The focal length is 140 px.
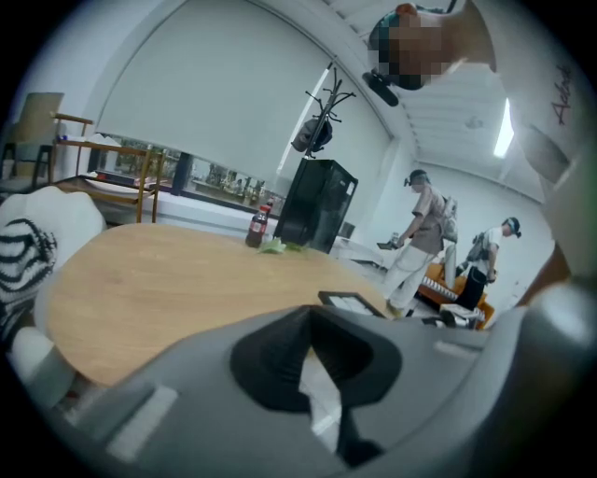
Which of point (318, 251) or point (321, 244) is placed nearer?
point (318, 251)

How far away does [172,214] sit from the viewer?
83.5cm

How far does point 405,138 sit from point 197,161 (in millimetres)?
3462

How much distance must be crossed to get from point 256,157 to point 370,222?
7.190ft

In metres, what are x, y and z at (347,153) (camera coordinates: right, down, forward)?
(0.643, -1.190, 1.789)

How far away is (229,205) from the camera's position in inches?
52.79

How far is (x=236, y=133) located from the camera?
1.029 metres

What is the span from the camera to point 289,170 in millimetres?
1471

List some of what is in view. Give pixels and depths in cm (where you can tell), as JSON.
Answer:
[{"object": "dark bottle", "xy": [257, 228], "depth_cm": 52.6}, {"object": "black cabinet", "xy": [315, 205], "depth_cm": 106.7}, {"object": "coat stand", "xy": [329, 102]}]

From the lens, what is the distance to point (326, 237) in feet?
4.203

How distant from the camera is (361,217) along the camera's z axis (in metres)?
2.587

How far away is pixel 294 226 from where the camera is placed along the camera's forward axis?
120.3 cm

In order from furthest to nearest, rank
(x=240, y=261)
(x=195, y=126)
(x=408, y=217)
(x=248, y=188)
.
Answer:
(x=408, y=217), (x=248, y=188), (x=195, y=126), (x=240, y=261)

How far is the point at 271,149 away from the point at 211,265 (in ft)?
4.404

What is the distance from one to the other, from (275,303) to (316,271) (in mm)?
295

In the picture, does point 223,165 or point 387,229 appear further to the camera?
point 387,229

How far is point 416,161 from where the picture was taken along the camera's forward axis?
102.66 inches

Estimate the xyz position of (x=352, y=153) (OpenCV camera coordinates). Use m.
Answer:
(0.732, -1.227, 1.834)
